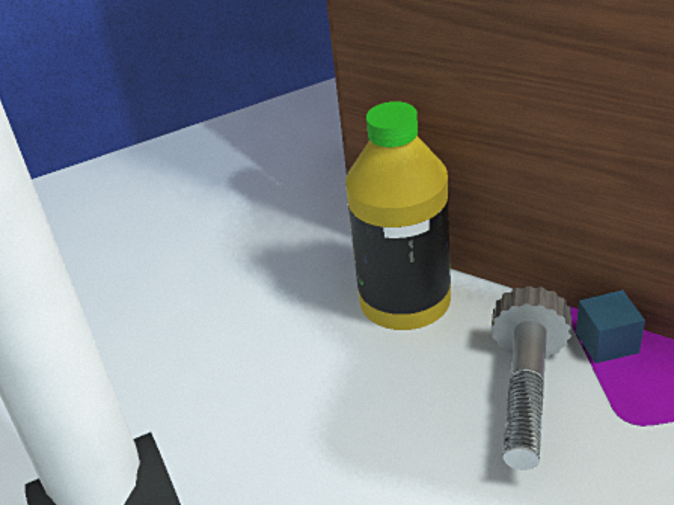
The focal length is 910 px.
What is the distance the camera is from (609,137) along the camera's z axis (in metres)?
0.528

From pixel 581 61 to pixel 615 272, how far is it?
0.144m

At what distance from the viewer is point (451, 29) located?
21.32 inches

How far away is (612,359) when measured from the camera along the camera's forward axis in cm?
58.2

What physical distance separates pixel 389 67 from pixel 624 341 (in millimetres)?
224

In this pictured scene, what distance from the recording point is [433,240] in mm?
580

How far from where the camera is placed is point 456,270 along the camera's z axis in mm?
663

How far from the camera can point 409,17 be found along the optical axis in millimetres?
552

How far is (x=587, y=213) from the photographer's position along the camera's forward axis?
0.568 m

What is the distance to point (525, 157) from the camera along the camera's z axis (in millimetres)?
568

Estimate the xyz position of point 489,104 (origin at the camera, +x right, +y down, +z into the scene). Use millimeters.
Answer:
(91, -88, 559)

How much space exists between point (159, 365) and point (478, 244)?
23.4 cm

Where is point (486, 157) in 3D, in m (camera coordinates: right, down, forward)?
(0.093, -0.059, 0.584)

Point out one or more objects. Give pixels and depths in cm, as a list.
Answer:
- block (609, 326): 56.5 cm
- bottle (400, 223): 56.3 cm
- bolt (530, 338): 55.8 cm
